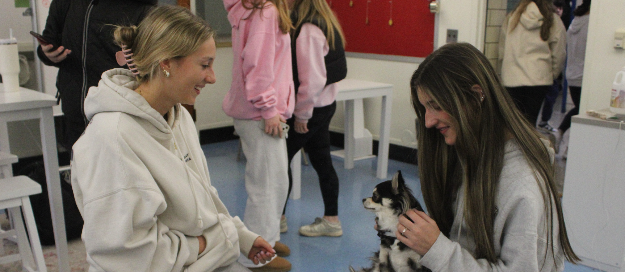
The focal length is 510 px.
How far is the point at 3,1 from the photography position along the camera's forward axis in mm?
3764

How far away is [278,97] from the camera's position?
96.0 inches

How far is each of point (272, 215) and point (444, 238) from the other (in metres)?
1.33

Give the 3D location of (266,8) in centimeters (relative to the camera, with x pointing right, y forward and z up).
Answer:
(-20, 226, 57)

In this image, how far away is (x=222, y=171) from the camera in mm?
4375

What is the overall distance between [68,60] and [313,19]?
117 cm

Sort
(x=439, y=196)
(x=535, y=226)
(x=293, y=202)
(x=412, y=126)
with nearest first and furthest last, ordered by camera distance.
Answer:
(x=535, y=226) < (x=439, y=196) < (x=293, y=202) < (x=412, y=126)

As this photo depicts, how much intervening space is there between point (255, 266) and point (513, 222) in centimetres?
162

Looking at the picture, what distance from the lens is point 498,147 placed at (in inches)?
50.5

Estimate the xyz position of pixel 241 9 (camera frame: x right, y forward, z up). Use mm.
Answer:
(-321, 2293, 571)

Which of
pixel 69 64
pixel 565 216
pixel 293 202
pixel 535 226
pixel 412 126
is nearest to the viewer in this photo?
pixel 535 226

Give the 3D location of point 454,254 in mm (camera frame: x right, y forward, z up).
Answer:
(351, 1261, -294)

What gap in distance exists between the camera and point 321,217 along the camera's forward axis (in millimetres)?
3332

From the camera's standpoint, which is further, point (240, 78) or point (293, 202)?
point (293, 202)

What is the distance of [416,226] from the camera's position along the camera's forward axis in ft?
4.28

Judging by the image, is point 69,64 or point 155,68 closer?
point 155,68

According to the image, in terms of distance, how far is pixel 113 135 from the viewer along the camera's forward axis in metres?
1.24

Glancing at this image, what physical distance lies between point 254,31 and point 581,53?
3.75 m

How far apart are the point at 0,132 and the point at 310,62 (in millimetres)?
1667

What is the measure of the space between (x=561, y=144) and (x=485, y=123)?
415cm

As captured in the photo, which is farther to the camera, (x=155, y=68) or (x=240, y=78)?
(x=240, y=78)

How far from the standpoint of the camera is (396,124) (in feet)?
15.4

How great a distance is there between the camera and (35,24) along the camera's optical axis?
3.82m
